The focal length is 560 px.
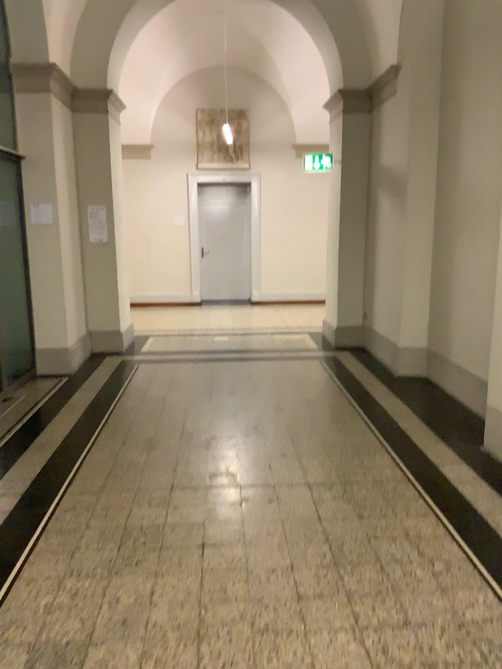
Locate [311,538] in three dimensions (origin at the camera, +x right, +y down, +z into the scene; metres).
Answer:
(0.30, 1.03, 2.72)

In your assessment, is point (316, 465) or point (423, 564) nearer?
point (423, 564)

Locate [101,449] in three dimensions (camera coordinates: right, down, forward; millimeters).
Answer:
(-1002, 829, 3795)

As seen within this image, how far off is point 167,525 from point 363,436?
172 cm

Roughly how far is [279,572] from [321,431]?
1.74m

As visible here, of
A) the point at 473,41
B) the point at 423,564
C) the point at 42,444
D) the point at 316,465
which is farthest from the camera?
the point at 473,41

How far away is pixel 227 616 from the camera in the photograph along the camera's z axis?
2172 millimetres

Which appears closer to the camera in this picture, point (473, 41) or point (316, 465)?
point (316, 465)

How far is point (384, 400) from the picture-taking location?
4605 mm

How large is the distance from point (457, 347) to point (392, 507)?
86.8 inches

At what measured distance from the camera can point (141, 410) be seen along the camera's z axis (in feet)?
15.0

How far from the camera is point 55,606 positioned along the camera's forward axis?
7.40 ft

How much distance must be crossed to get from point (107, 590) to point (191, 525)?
59 centimetres

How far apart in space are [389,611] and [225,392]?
291 centimetres

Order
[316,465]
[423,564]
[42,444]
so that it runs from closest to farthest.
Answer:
[423,564]
[316,465]
[42,444]

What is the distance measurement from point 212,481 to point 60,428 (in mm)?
1404

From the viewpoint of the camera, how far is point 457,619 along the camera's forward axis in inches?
85.0

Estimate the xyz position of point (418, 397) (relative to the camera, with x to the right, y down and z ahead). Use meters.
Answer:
(1.45, 0.61, 4.84)

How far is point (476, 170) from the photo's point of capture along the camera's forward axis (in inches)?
173

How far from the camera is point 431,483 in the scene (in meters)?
3.39

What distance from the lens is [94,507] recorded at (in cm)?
304

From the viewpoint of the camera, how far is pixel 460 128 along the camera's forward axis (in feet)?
15.2
